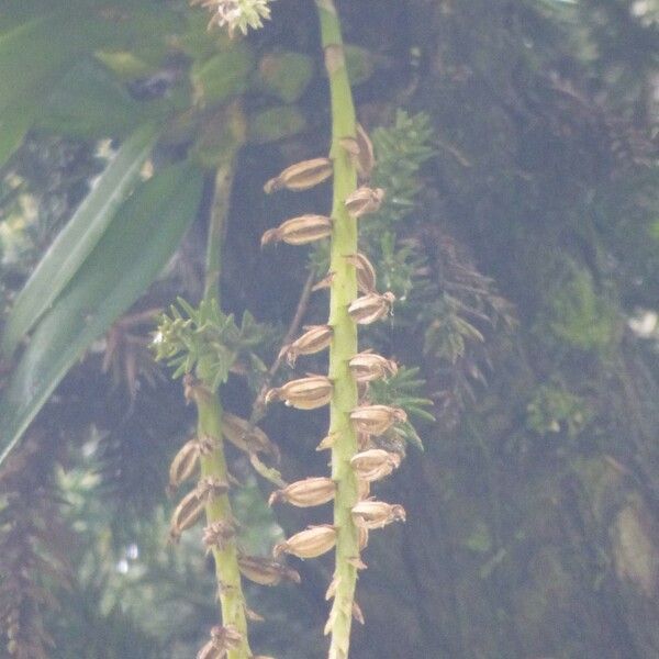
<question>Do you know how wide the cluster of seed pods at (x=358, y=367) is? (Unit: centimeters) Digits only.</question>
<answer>3.5</answer>
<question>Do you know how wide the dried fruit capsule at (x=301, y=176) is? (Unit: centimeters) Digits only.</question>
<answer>0.8</answer>
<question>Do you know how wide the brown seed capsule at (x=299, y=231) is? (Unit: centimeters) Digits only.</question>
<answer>0.8</answer>
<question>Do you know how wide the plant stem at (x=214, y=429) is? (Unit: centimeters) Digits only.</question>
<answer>0.6</answer>
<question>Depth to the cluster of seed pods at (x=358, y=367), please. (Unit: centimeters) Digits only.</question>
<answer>46.8</answer>
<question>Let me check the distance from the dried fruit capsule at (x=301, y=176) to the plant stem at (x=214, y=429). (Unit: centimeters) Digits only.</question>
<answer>8.0</answer>
